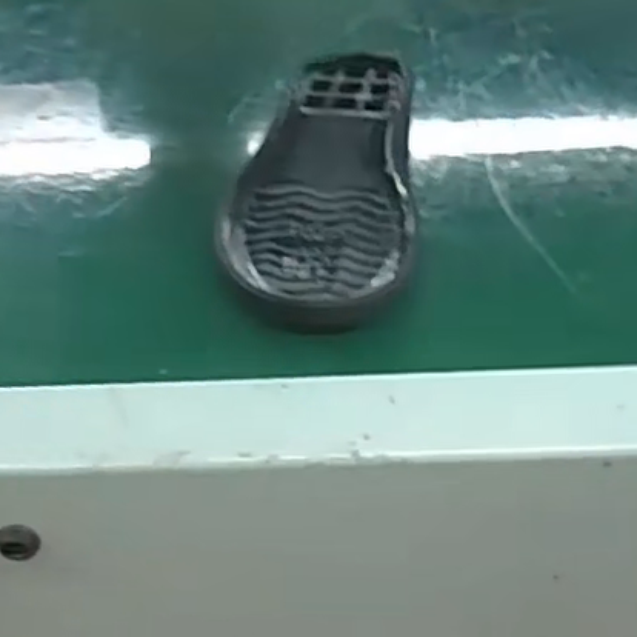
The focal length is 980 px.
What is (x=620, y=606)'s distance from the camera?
1.042ft

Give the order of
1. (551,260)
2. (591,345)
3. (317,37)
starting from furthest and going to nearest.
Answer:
(317,37), (551,260), (591,345)

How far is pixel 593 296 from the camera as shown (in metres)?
0.360

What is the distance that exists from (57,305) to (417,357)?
137 mm

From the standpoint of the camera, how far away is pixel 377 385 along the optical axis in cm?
29.5

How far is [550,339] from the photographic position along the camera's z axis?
34.7 cm

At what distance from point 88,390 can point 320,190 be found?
159 millimetres

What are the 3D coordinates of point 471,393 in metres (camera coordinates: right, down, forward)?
(0.045, 0.022, 0.294)

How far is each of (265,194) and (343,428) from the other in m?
0.159

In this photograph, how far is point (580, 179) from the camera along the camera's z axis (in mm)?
443

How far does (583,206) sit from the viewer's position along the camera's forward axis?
420 mm

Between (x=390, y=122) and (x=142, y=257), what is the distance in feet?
0.447

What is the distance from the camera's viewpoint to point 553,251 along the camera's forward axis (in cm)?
38.4

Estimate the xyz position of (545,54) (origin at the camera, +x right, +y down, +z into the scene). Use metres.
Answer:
(0.133, -0.155, 0.585)

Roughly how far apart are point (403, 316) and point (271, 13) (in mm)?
394

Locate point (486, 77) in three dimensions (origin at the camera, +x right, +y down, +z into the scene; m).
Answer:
(0.095, -0.136, 0.561)

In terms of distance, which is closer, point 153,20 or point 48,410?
point 48,410

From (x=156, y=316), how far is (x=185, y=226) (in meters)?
0.050

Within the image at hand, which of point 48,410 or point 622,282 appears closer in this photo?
point 48,410

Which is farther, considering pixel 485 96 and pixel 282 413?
pixel 485 96

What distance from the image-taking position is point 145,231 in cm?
39.9

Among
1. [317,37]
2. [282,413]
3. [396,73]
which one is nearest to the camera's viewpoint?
[282,413]

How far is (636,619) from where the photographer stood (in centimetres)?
31.6
